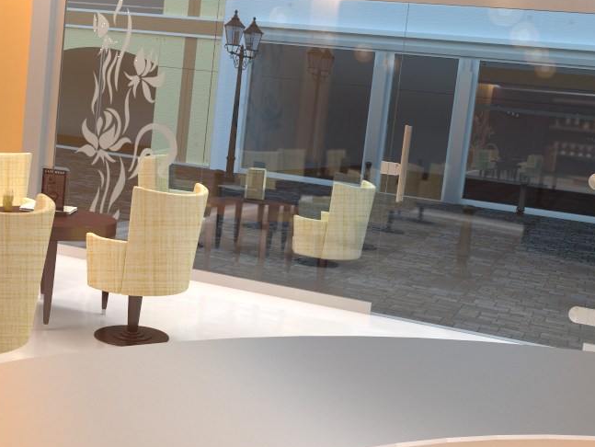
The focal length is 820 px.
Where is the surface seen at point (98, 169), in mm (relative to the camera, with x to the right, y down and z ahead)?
(-1810, -491, 7427)

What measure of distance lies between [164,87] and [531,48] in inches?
122

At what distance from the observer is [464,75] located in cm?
622

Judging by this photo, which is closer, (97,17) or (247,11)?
(247,11)

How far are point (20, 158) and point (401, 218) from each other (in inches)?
118

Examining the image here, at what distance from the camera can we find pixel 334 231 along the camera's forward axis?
6.69 m

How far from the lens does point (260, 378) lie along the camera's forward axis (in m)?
1.34

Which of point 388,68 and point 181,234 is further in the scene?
point 388,68

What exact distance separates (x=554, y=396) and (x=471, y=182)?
16.3 ft

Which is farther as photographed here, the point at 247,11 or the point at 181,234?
the point at 247,11

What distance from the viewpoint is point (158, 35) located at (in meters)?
7.10

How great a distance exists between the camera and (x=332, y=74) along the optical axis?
6584 millimetres

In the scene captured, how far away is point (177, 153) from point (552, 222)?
319cm

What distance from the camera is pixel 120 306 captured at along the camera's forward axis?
601 cm

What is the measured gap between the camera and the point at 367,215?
6581mm

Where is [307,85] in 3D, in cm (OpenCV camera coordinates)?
(8, -114, 667)

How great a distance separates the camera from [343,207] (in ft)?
21.8

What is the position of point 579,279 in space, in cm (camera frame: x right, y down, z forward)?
(209, 41, 605)

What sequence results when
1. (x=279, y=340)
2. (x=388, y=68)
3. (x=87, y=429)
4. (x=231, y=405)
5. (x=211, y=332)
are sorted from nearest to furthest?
(x=87, y=429)
(x=231, y=405)
(x=279, y=340)
(x=211, y=332)
(x=388, y=68)

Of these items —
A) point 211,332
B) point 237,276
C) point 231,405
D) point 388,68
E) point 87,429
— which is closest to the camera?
point 87,429

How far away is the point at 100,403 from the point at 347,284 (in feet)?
18.3

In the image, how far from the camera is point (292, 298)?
686 centimetres

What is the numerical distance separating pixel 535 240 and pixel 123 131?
145 inches
